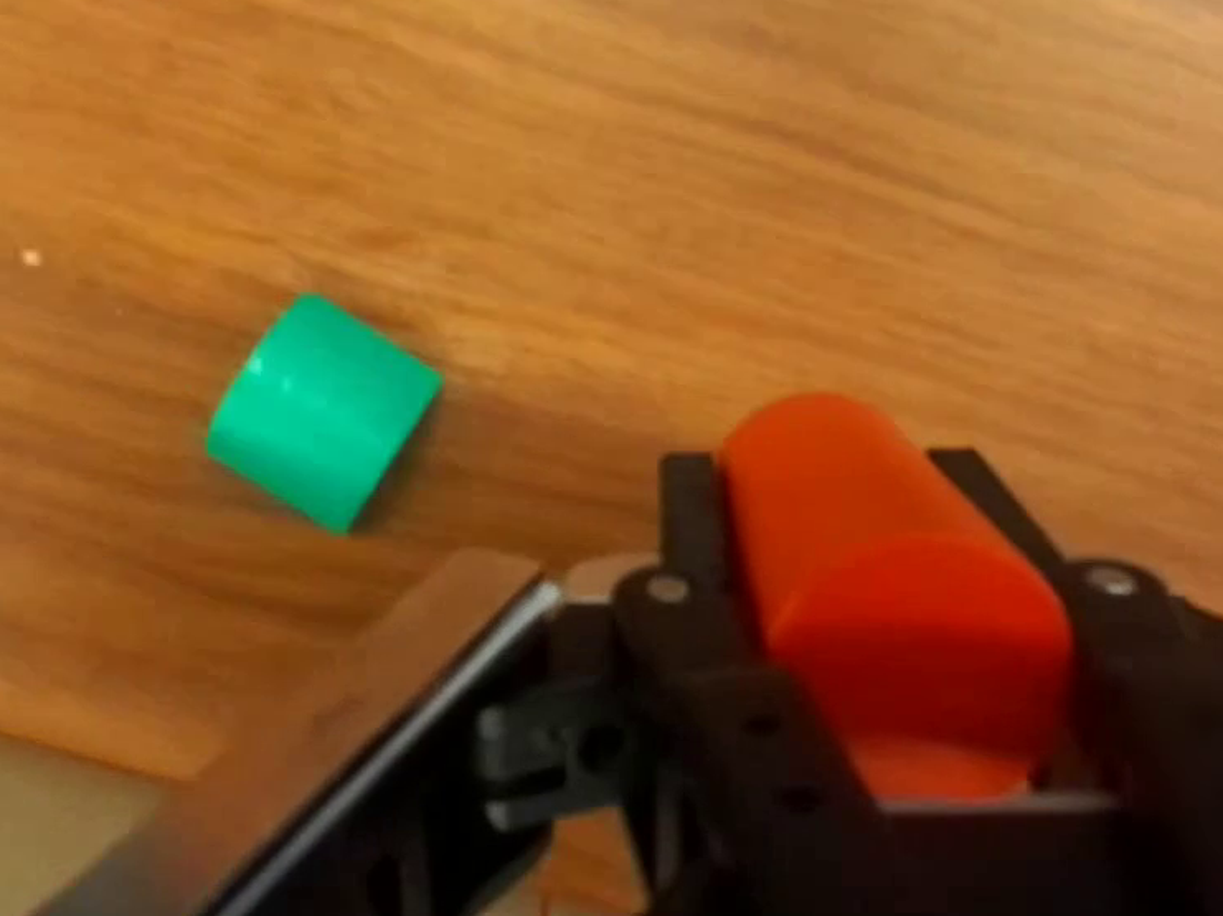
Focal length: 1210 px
how wide the green half-round block is? Report lengths in cm. Digits only.
3.0
For this image, determine the depth of the green half-round block. Report lengths in cm. Digits only.
21.2
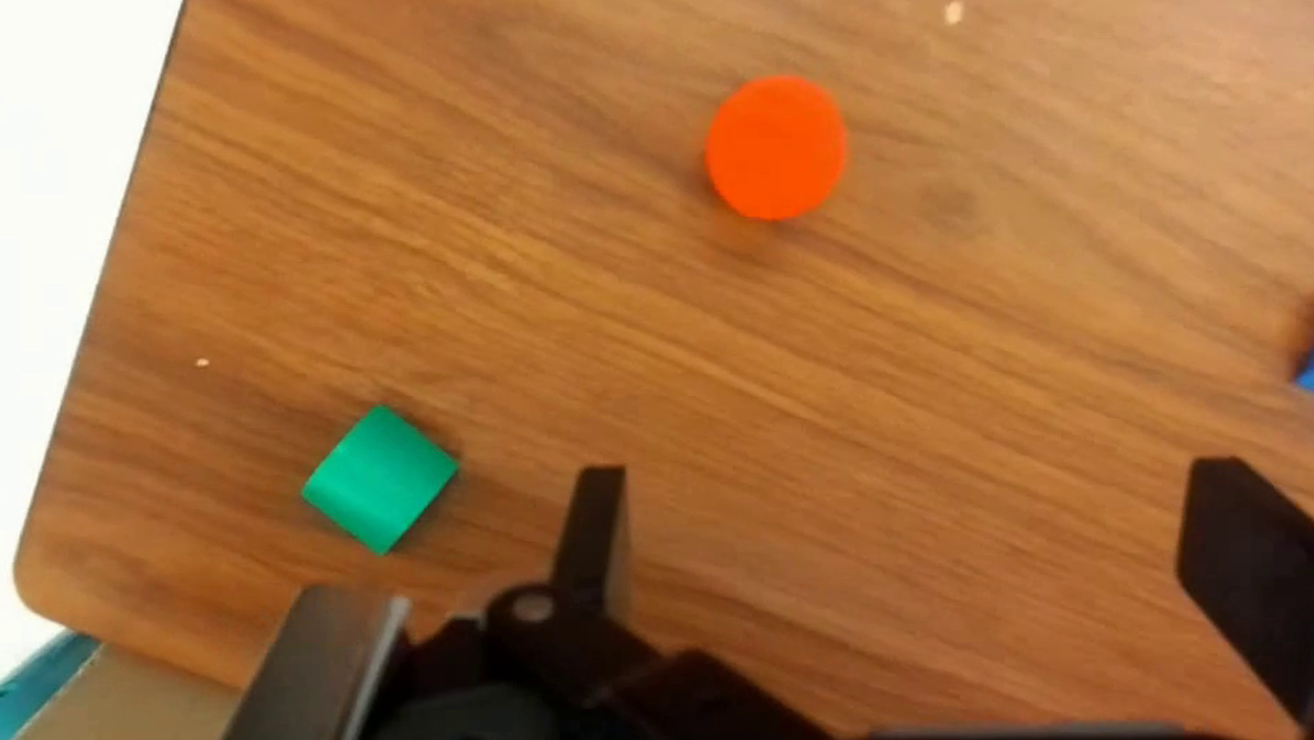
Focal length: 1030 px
For this image, determine the depth of the green half-round block. Report lengths in cm. Digits only.
29.0
